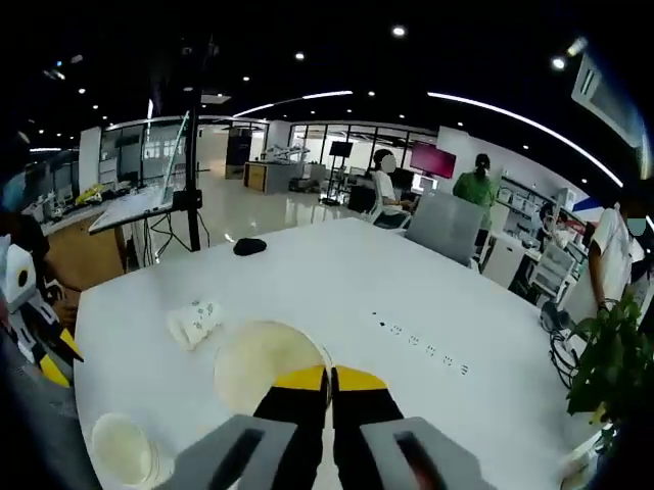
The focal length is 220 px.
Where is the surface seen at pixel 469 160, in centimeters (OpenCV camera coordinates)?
(298.7, -212.1, 347.7)

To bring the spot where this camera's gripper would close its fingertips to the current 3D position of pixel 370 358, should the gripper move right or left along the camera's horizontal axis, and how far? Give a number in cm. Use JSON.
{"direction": "right", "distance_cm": 6.0}

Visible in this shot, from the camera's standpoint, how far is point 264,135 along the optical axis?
212.81 inches

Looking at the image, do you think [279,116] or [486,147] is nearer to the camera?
[486,147]

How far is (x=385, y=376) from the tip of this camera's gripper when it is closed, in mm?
235

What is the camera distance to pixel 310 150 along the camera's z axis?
5.070 m

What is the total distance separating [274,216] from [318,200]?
1707 mm

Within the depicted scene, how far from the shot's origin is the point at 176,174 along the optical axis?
14.403ft

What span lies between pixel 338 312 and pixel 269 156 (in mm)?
5453

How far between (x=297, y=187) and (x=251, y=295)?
5052mm

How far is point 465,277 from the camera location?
2.241 ft

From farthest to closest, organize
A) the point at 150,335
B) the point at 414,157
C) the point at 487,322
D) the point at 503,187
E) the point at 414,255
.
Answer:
the point at 503,187 → the point at 414,157 → the point at 414,255 → the point at 487,322 → the point at 150,335

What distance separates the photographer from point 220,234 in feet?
8.176

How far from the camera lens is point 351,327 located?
0.400 metres

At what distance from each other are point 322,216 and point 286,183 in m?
1.862

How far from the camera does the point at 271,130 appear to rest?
5425 millimetres

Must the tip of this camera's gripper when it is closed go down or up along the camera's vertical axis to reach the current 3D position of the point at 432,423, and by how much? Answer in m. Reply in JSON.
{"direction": "down", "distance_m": 0.188}

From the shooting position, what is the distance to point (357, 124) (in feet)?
16.666

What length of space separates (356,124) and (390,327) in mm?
6154

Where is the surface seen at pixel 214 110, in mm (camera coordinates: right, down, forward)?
(-3316, -4344, 4425)

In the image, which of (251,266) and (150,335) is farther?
(251,266)

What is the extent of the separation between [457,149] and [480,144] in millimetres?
595

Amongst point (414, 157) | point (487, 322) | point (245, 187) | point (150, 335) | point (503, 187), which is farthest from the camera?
point (245, 187)

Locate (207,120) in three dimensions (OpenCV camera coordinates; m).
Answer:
(-3.517, -4.075, 4.539)

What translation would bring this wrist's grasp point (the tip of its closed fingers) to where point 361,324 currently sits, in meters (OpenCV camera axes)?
(0.053, 0.071, 0.283)

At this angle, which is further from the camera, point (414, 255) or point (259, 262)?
point (414, 255)

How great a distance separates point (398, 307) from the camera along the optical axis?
0.475m
